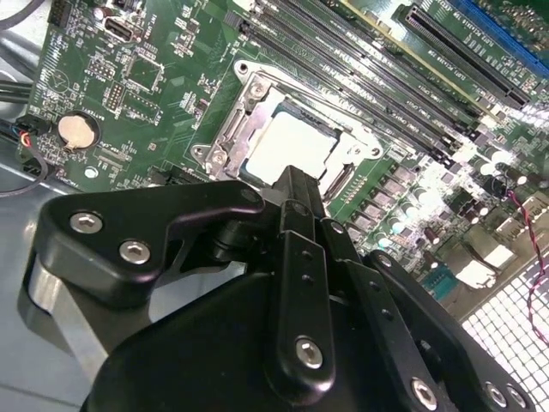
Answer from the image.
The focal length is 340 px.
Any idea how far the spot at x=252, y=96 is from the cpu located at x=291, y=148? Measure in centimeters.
3.7 cm.
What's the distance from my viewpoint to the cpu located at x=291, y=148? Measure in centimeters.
20.3 cm.
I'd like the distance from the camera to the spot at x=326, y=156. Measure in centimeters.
20.7 cm.
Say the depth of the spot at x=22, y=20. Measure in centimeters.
18.7 cm.
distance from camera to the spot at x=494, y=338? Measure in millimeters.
215 mm.
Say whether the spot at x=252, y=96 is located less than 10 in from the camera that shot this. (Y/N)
Y.
